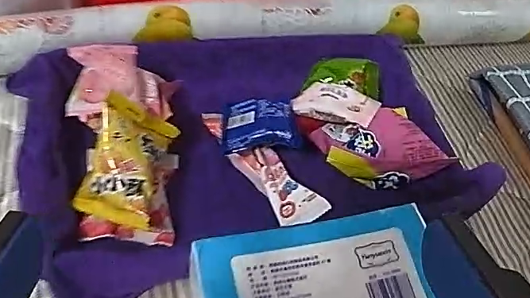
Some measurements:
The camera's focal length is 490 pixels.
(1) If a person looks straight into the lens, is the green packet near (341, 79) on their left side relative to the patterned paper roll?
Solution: Yes.
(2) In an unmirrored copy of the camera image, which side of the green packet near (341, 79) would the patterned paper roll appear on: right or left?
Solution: Left.
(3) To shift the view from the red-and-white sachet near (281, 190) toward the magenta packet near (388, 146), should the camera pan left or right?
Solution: Right.
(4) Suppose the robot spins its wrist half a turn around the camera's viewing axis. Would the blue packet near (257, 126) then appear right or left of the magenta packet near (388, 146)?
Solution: Right.
